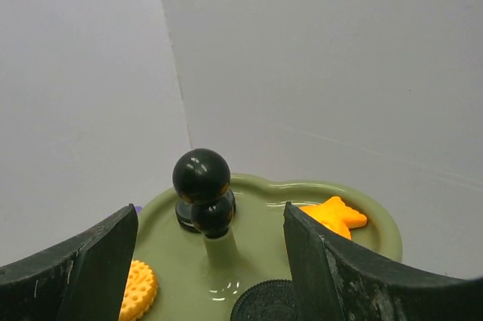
fingertip-to-round treat @ column 141, row 285 lateral offset: left: 4 cm
the round treat @ column 141, row 285 z-depth: 18 cm
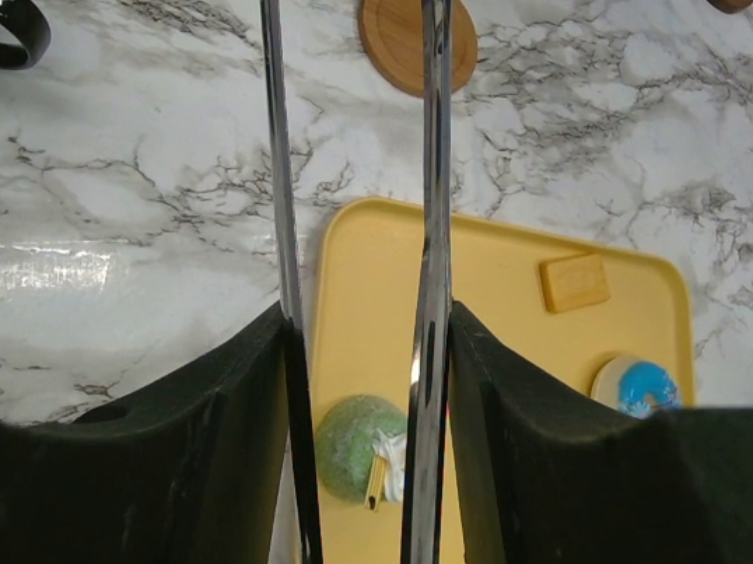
fingertip-to-round treat @ column 345, row 434 lateral offset: left: 2 cm
the round treat @ column 345, row 434 z-depth: 28 cm
